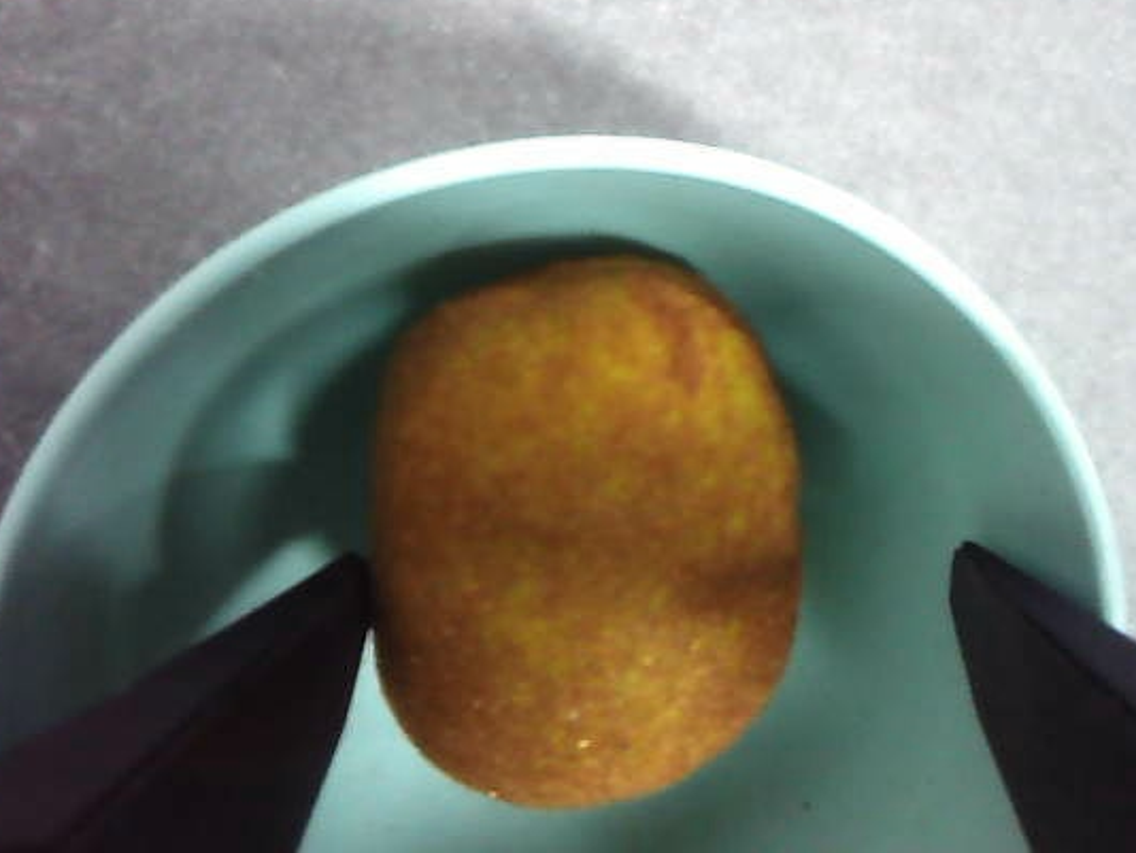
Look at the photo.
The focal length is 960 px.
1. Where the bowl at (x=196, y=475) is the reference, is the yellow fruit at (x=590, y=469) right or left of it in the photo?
right
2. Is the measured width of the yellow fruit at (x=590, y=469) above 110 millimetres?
no
